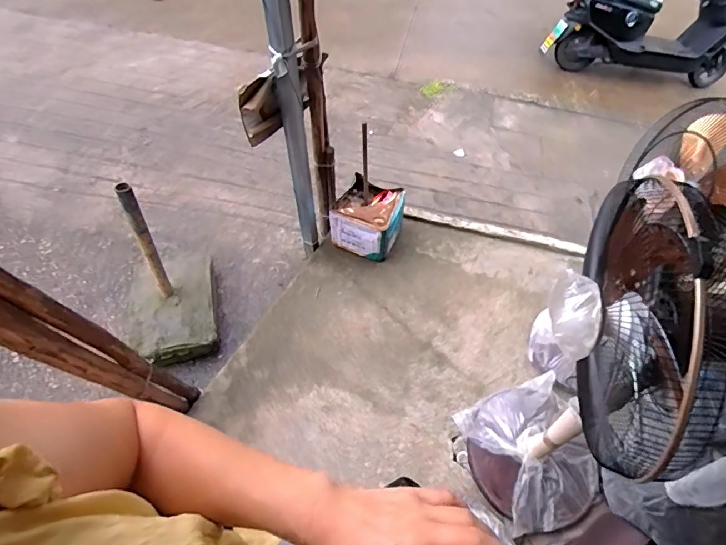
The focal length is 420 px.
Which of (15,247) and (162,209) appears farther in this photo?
(162,209)

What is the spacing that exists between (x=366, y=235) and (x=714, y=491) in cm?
124.1

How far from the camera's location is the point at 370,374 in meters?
1.478

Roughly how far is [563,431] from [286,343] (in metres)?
0.917

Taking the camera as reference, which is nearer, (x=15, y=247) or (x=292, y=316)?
(x=292, y=316)

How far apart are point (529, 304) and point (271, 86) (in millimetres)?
1186

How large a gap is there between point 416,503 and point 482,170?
2643mm

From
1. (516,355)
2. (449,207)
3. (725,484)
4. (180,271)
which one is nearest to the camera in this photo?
(725,484)

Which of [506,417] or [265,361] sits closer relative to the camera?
[506,417]

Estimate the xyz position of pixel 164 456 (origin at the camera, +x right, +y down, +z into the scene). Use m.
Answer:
(-0.159, 0.148, 0.363)

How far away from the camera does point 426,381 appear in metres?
1.461

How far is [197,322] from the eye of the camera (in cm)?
169.1

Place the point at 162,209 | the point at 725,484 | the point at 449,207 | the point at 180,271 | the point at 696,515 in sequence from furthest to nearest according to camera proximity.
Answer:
the point at 449,207, the point at 162,209, the point at 180,271, the point at 696,515, the point at 725,484

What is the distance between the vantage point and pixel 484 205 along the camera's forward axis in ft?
8.253

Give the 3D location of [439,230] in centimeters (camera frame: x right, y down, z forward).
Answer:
(32.2, -17.7, 175.2)

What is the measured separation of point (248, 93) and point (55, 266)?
1.416 m

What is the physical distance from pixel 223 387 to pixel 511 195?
6.540 ft

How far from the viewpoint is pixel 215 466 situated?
365 mm

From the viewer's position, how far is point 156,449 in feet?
1.195

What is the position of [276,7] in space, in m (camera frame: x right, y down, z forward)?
(-0.203, -0.629, 0.982)

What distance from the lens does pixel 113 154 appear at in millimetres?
2397

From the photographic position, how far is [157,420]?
385 mm

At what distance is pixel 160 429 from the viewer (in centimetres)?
37.8
